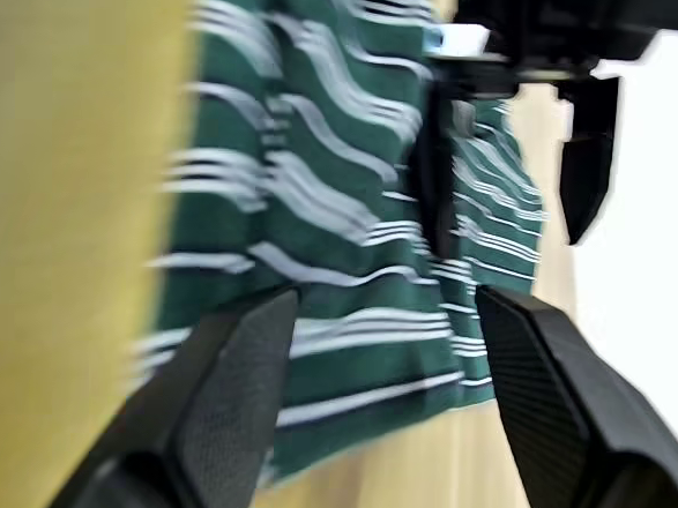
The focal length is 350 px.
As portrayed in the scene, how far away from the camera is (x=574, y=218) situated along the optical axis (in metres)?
0.18

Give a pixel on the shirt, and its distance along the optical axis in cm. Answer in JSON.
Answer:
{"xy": [314, 202], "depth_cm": 12.5}

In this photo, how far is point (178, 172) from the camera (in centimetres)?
10.4

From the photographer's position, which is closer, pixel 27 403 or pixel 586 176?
pixel 27 403

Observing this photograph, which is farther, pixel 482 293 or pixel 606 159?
pixel 606 159

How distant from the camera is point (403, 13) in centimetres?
16.2

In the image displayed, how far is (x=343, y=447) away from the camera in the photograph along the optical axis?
114mm

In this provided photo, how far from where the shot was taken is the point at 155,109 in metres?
0.11

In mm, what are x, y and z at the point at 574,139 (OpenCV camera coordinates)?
(123, -60, 180)

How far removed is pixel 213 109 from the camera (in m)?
0.11

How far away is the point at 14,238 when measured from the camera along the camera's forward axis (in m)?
0.09

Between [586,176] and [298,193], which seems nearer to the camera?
[298,193]

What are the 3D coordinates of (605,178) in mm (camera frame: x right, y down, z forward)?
(130, -37, 167)

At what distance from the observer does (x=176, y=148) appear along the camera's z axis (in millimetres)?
105

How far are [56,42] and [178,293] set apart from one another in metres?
0.07

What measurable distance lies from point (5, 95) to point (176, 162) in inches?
1.58

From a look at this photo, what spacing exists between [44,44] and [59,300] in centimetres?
6.6

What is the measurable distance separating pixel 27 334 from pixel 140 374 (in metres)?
0.03
